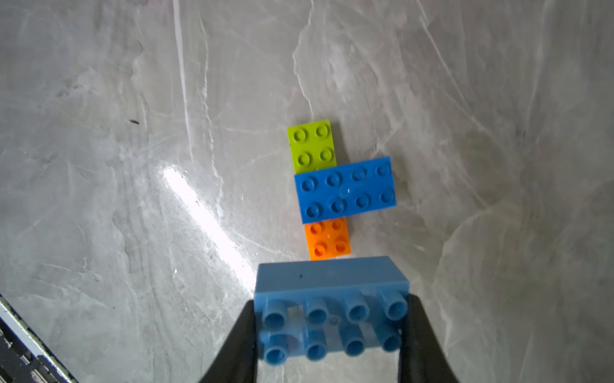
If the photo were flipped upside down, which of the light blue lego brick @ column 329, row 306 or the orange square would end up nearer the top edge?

the light blue lego brick

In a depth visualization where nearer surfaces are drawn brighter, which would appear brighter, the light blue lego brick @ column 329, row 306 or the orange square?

the light blue lego brick

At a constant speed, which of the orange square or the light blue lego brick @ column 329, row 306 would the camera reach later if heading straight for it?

the orange square

